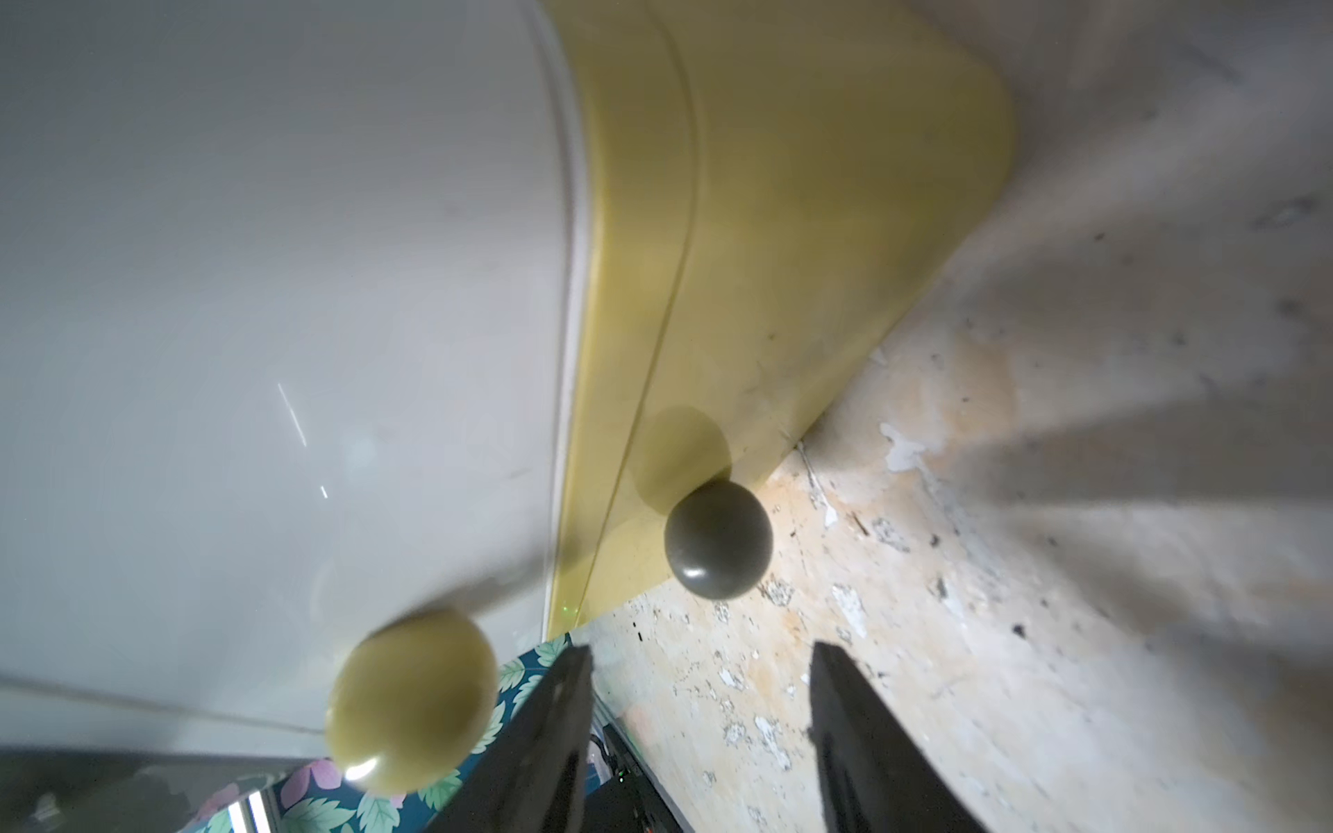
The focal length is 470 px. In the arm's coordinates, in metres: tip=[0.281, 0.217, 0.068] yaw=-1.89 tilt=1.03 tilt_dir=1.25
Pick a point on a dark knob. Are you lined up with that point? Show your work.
Dark knob: at (716, 539)
Going straight down, the gripper lands at: (885, 557)
Offset right in the picture ≈ -0.018 m
Offset up in the picture ≈ 0.010 m
Picture right, in the arm's axes = (cos(yaw), sin(yaw)) = (cos(-1.89), sin(-1.89)) = (-0.314, -0.949)
Picture up, in the arm's axes = (-sin(yaw), cos(yaw)) = (0.949, -0.314)
Move = offset right × picture right + offset up × picture up = -0.018 × (-0.314, -0.949) + 0.010 × (0.949, -0.314) = (0.015, 0.014) m
Goal = tip + move = (0.281, 0.217) + (0.015, 0.014) = (0.296, 0.231) m
Distance to move = √(0.015² + 0.014²) = 0.021 m
Lined up (within 0.02 m)? 0.021 ≥ 0.02, so no
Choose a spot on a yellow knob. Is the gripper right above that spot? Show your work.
Yellow knob: at (411, 702)
Going straight down, the gripper lands at: (885, 557)
Offset right in the picture ≈ -0.017 m
Offset up in the picture ≈ 0.006 m (as if seen from straight overhead; perspective puts the point's pixel below the landing spot)
Picture right, in the arm's axes = (cos(yaw), sin(yaw)) = (cos(-1.89), sin(-1.89)) = (-0.314, -0.949)
Picture up, in the arm's axes = (-sin(yaw), cos(yaw)) = (0.949, -0.314)
Move = offset right × picture right + offset up × picture up = -0.017 × (-0.314, -0.949) + 0.006 × (0.949, -0.314) = (0.011, 0.014) m
Goal = tip + move = (0.281, 0.217) + (0.011, 0.014) = (0.292, 0.231) m
Distance to move = √(0.011² + 0.014²) = 0.018 m
Lined up (within 0.02 m)? 0.018 < 0.02, so yes
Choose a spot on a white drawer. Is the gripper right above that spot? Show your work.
White drawer: at (289, 216)
Going straight down, the gripper lands at: (885, 557)
Offset right in the picture ≈ 0.008 m (as if seen from straight overhead; perspective puts the point's pixel left of the landing spot)
Offset up in the picture ≈ 0.084 m
Picture right, in the arm's axes = (cos(yaw), sin(yaw)) = (cos(-1.89), sin(-1.89)) = (-0.314, -0.949)
Picture up, in the arm's axes = (-sin(yaw), cos(yaw)) = (0.949, -0.314)
Move = offset right × picture right + offset up × picture up = 0.008 × (-0.314, -0.949) + 0.084 × (0.949, -0.314) = (0.077, -0.034) m
Goal = tip + move = (0.281, 0.217) + (0.077, -0.034) = (0.358, 0.183) m
Distance to move = √(0.077² + (-0.034)²) = 0.084 m
Lined up (within 0.02 m)? 0.084 ≥ 0.02, so no
